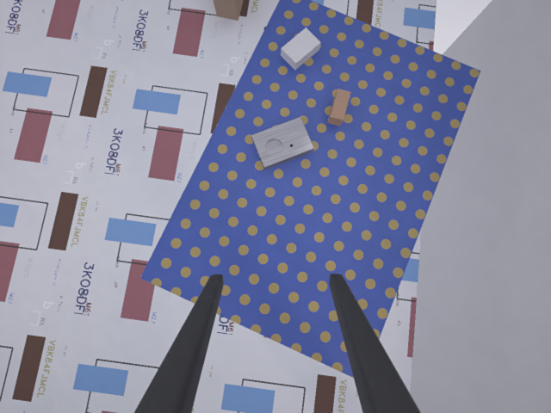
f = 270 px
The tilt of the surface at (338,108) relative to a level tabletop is 1°.
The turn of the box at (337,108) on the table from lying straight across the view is 74°.
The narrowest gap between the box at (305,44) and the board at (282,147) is 3.8 inches.
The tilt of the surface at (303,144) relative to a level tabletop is 0°.
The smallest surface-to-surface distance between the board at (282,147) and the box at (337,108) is 1.7 inches.
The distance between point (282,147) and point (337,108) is 4.4 inches.
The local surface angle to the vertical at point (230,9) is 0°.
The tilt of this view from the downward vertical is 7°.
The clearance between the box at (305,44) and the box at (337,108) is 3.2 inches.
